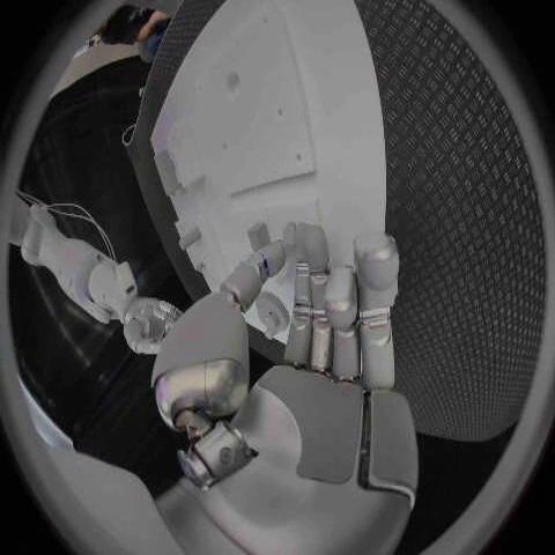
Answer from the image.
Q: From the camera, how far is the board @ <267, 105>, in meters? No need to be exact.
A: about 0.09 m
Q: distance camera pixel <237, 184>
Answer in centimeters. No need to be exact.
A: about 15 cm
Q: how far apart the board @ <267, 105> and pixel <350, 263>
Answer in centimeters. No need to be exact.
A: about 12 cm
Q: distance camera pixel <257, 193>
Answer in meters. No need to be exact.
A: about 0.15 m
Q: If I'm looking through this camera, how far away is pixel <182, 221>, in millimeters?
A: about 282 mm
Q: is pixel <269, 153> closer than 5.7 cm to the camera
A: no
